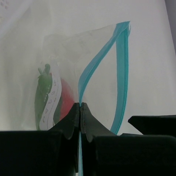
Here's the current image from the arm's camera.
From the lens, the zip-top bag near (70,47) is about 384 millimeters away.
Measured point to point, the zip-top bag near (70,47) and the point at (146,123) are 267 millimeters apart.
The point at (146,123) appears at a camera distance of 224 millimeters.
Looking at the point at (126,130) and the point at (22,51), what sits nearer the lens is the point at (22,51).
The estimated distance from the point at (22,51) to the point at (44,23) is 99 millimeters.
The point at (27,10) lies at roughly 342 millimeters from the camera.
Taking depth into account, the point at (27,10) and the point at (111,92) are 311 millimeters apart.
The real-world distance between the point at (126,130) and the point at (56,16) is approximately 376 millimeters.
